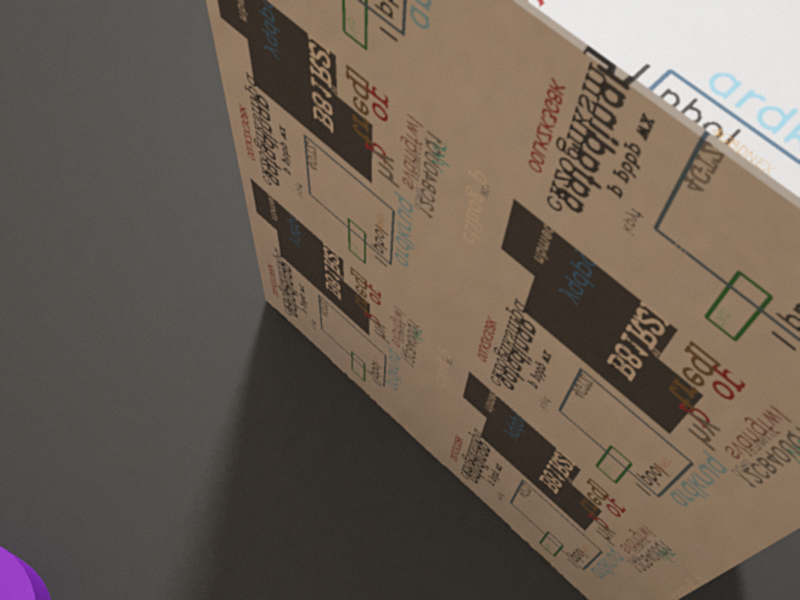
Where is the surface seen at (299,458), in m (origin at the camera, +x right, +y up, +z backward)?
(-0.034, -0.053, -0.330)

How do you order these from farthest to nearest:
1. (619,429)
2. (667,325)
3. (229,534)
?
(229,534) > (619,429) > (667,325)

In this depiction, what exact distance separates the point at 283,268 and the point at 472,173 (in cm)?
13.9

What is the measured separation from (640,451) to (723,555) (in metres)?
0.03

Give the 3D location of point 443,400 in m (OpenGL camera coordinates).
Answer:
(0.013, -0.029, -0.284)

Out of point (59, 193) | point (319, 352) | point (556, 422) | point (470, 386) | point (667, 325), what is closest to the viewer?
point (667, 325)

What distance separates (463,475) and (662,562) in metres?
0.09

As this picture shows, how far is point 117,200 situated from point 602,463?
222 millimetres

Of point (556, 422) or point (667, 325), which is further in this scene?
point (556, 422)

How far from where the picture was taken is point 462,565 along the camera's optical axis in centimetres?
31.6

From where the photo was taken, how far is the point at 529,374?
0.23 metres

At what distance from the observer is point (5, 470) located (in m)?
0.32

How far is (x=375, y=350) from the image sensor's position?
0.983 ft

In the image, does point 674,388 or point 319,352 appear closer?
point 674,388

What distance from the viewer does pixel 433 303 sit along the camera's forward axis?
24.1cm

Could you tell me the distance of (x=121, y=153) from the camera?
38.1 centimetres

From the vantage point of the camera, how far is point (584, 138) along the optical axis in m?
0.15

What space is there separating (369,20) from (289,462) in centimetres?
18.9

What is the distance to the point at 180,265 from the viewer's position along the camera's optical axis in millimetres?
360

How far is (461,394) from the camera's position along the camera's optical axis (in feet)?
0.89

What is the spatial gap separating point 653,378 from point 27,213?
26.5cm

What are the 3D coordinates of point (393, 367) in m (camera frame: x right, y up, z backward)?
(-0.002, -0.020, -0.298)

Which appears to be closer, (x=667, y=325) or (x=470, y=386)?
(x=667, y=325)
